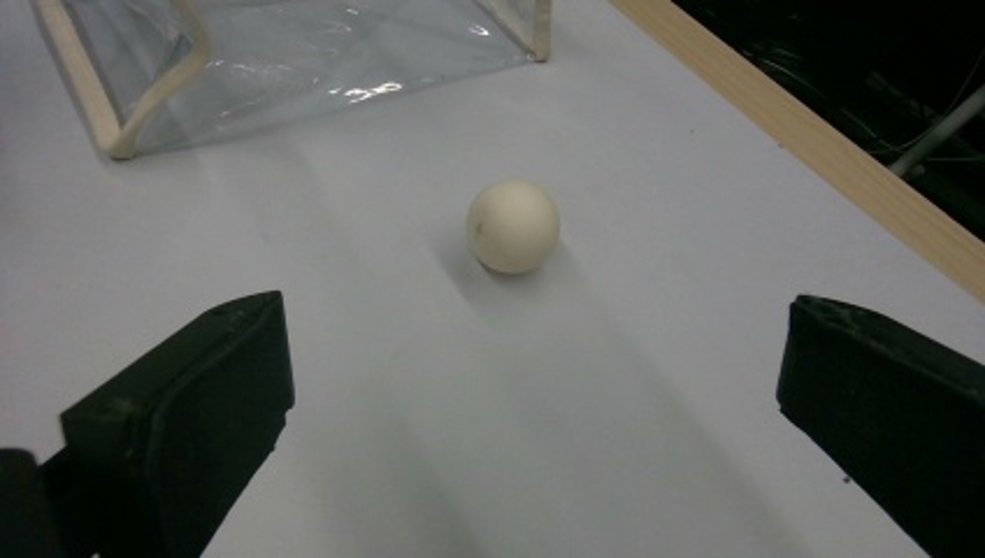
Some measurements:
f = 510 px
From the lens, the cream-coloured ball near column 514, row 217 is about 19.7 centimeters away.
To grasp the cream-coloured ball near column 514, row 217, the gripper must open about 3.7 centimeters.
